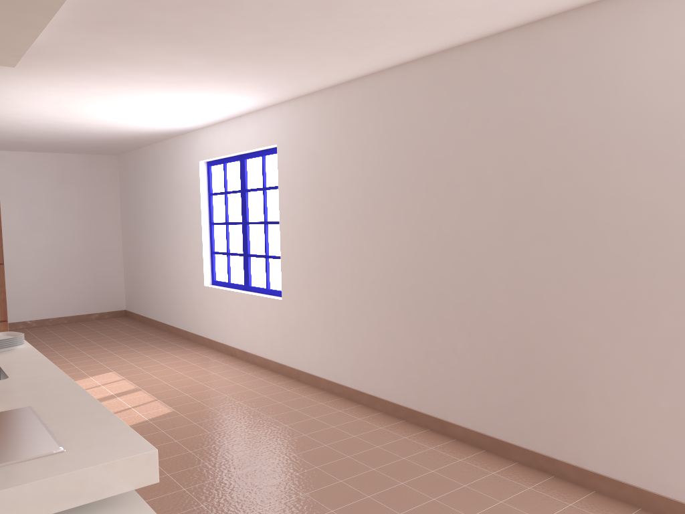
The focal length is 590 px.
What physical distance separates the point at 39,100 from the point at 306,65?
244 cm

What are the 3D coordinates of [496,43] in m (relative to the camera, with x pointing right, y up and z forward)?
(0.89, 1.24, 3.44)

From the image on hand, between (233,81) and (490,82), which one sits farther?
(233,81)

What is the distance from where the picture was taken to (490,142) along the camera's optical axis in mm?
3519

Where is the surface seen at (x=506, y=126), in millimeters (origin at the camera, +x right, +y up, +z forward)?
(947, 750, 3420)

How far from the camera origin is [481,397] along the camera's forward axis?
369 centimetres

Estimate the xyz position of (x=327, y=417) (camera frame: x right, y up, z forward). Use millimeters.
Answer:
(-110, -1179, 4346)

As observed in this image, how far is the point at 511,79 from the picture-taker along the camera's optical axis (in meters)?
3.37

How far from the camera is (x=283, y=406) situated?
15.2 feet

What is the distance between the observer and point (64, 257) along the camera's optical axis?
28.7ft

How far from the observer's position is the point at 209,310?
22.4 ft

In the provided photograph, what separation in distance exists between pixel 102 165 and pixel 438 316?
6883mm

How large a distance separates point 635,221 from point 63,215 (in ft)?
26.4

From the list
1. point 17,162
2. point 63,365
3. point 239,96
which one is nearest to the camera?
point 239,96

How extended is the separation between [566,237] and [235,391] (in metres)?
3.11

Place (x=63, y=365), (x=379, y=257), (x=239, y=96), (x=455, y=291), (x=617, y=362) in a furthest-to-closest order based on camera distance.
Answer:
(x=63, y=365), (x=239, y=96), (x=379, y=257), (x=455, y=291), (x=617, y=362)

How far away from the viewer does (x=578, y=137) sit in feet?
10.1

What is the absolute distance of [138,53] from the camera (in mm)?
3648

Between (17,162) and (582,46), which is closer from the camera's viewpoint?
(582,46)

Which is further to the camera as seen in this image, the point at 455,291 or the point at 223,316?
the point at 223,316

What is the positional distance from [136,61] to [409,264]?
224 centimetres

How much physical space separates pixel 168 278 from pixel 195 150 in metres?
1.85

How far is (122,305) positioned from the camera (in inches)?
366
